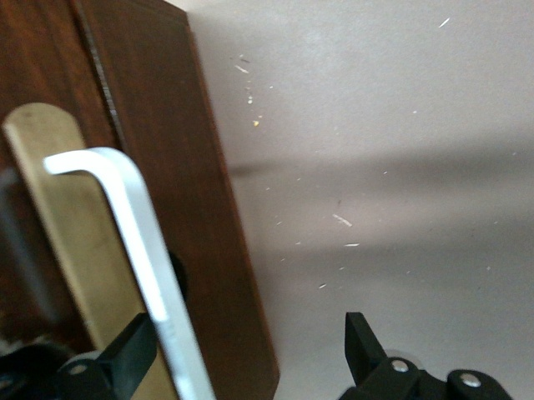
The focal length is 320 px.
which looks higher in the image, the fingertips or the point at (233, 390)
the fingertips
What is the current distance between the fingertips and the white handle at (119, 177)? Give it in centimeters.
9.6
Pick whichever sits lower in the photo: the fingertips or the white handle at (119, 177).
the fingertips
